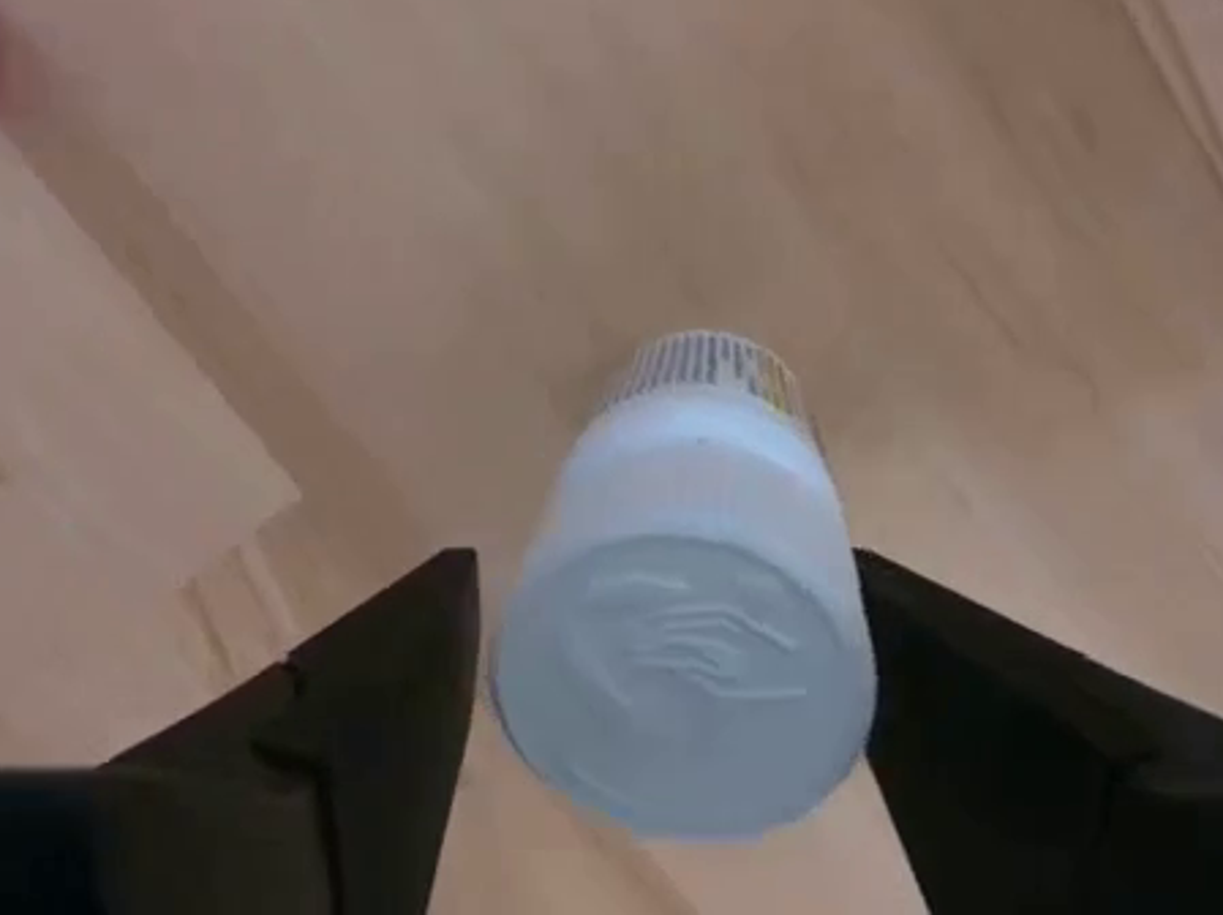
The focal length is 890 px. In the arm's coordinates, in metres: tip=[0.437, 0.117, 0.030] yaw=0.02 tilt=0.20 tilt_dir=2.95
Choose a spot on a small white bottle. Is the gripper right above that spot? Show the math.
Small white bottle: pixel (682, 657)
Where the gripper would land: (663, 583)
Gap right in the image ≈ 0.004 m
Gap up in the image ≈ 0.008 m (measured in the arm's xy plane; from this camera angle, the point appears below the landing spot)
Image right, in the arm's axes = (cos(yaw), sin(yaw)) = (cos(0.02), sin(0.02)) = (1.000, 0.020)
Image up, in the arm's axes = (-sin(yaw), cos(yaw)) = (-0.020, 1.000)
Move = gap right × image right + gap up × image up = 0.004 × (1.000, 0.020) + 0.008 × (-0.020, 1.000) = (0.004, 0.008) m
New position = tip + move = (0.437, 0.117) + (0.004, 0.008) = (0.441, 0.125) m
Distance to move = √(0.004² + 0.008²) = 0.009 m
Lined up (within 0.02 m)? 0.009 < 0.02, so yes
